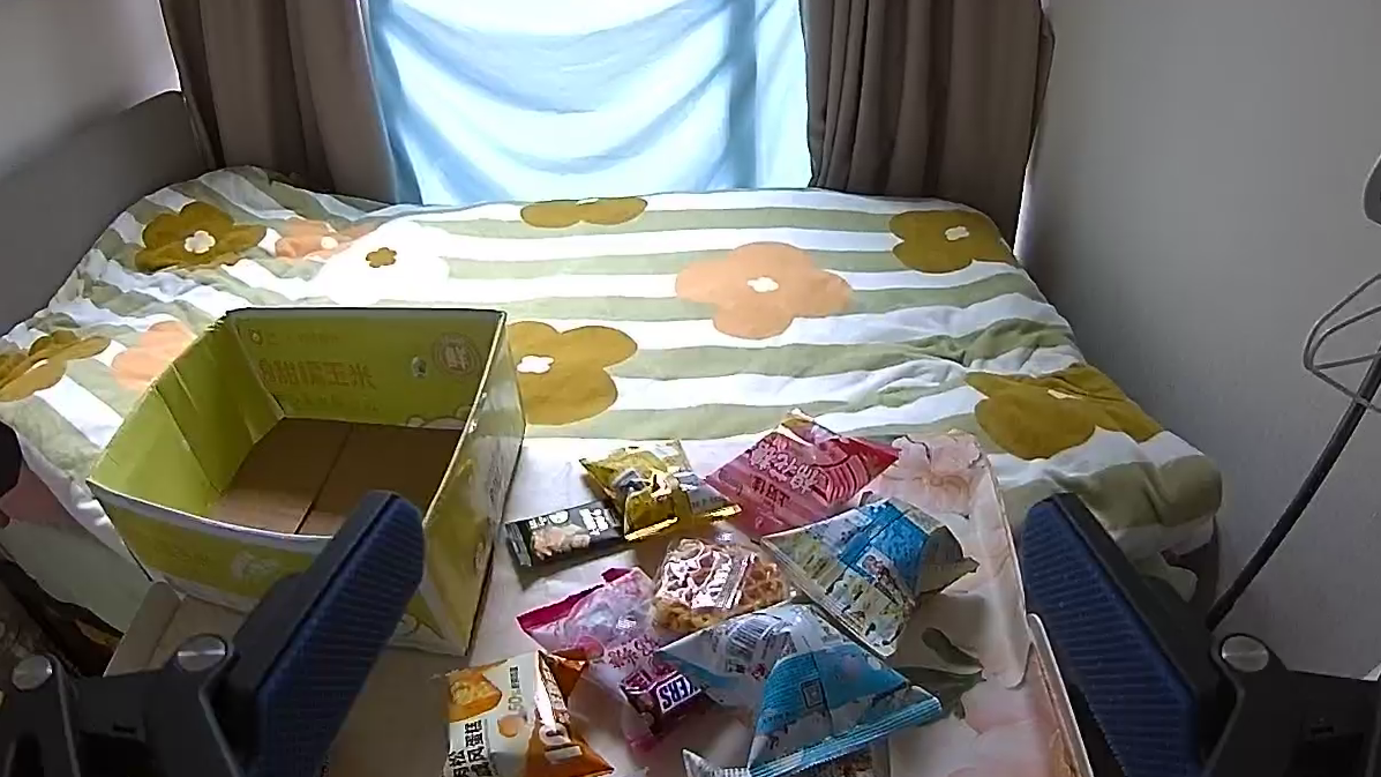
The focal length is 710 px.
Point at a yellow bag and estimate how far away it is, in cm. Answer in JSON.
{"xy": [648, 487], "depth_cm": 50.9}
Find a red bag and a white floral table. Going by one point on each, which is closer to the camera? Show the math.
Red bag: pixel (798, 470), depth ≈ 49.6 cm
White floral table: pixel (1029, 736), depth ≈ 34.1 cm
Compare the depths: 34.1 < 49.6
Closer to the camera: white floral table
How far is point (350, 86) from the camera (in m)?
1.50
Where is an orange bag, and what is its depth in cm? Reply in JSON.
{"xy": [510, 724], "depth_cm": 31.8}
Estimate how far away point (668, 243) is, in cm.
131.5
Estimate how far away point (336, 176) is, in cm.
163.7
